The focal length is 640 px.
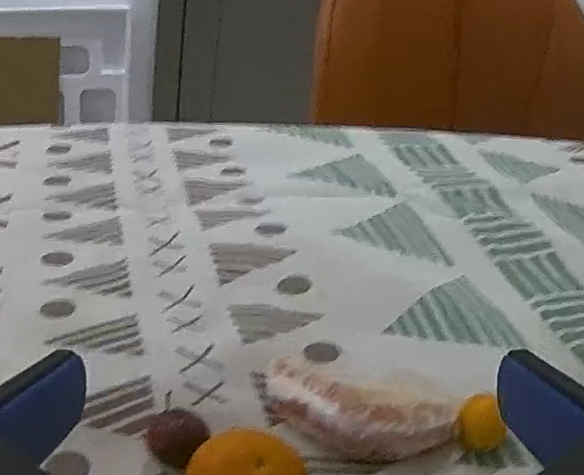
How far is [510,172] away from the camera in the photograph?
1.621 ft

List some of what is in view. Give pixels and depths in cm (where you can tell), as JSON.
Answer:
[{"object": "orange chair", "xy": [460, 45], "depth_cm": 78.2}, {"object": "small dark red fruit", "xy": [177, 436], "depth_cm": 22.4}, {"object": "small kumquat", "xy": [482, 423]}, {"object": "patterned tablecloth", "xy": [147, 233], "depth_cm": 35.5}, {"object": "peeled pomelo segment", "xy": [359, 409], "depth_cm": 24.7}]

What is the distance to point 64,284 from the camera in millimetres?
309

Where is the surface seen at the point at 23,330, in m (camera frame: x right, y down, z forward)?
(-0.123, 0.044, 0.274)

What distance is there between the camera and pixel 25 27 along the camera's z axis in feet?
4.679

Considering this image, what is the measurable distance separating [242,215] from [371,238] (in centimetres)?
7.8

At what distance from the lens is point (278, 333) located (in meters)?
0.300

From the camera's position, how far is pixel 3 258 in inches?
12.54

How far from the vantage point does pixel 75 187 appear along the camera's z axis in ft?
1.285

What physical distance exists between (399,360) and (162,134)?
0.883 ft

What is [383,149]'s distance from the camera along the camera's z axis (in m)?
0.499

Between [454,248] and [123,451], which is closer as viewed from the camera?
[123,451]

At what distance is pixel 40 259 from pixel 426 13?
0.586 m

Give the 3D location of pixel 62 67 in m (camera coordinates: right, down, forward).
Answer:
(-0.586, -0.428, 1.508)

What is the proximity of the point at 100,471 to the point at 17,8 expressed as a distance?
1.498m

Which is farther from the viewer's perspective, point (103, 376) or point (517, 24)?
point (517, 24)

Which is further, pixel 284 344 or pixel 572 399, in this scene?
pixel 284 344

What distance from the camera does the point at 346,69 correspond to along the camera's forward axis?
66.3 cm
